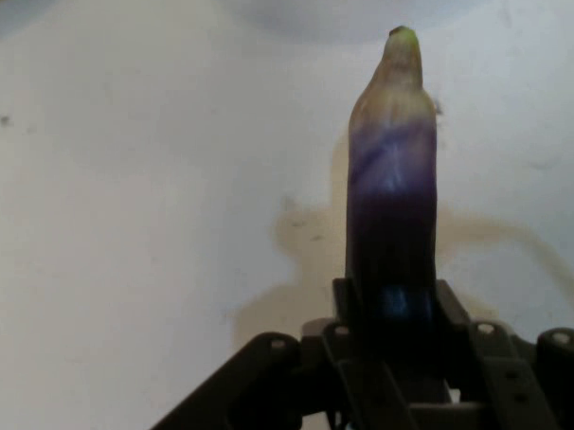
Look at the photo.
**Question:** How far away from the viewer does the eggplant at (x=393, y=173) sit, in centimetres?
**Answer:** 15.6 centimetres

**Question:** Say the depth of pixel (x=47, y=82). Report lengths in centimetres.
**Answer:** 32.6 centimetres

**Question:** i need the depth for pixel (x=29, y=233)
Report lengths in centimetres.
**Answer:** 33.9 centimetres

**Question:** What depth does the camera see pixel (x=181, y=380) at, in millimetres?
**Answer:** 323 millimetres

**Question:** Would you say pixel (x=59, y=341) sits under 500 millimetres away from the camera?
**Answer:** Yes

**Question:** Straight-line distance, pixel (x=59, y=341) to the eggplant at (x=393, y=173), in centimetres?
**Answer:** 26.0 centimetres

